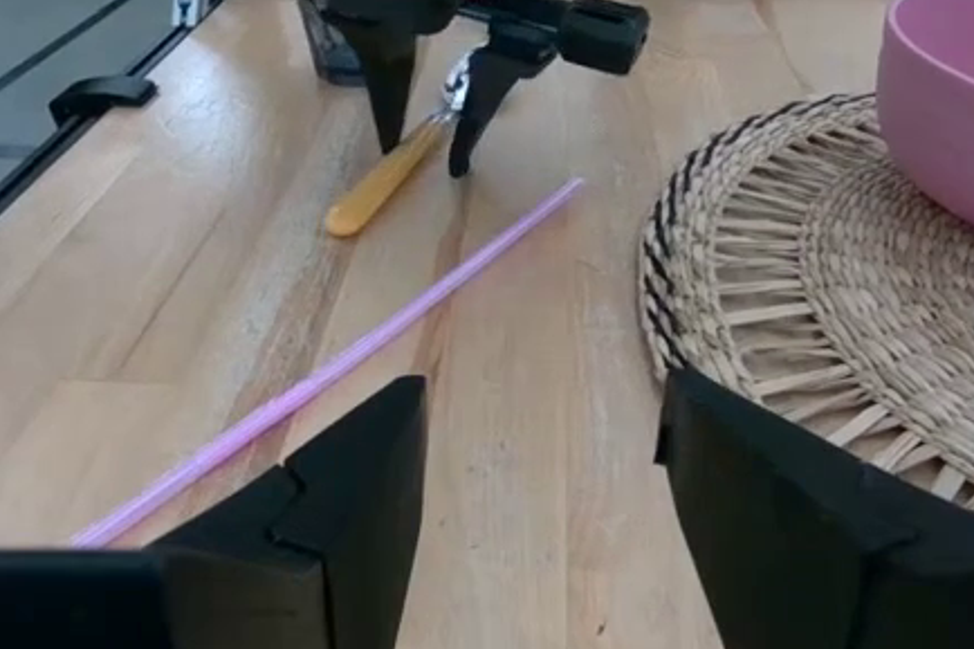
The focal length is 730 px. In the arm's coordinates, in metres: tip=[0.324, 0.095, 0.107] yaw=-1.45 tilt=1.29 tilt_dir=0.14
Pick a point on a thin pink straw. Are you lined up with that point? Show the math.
Thin pink straw: at (297, 396)
Spot straight below the gripper: below the image
Error right in the image ≈ -0.079 m
Error up in the image ≈ 0.105 m
Image right, in the arm's axes = (cos(yaw), sin(yaw)) = (cos(-1.45), sin(-1.45)) = (0.121, -0.993)
Image up, in the arm's axes = (-sin(yaw), cos(yaw)) = (0.993, 0.121)
Move = error right × image right + error up × image up = -0.079 × (0.121, -0.993) + 0.105 × (0.993, 0.121) = (0.095, 0.091) m
New position = tip + move = (0.324, 0.095) + (0.095, 0.091) = (0.419, 0.186) m
Distance to move = √(0.095² + 0.091²) = 0.132 m
Lined up (within 0.02 m)? 0.132 ≥ 0.02, so no
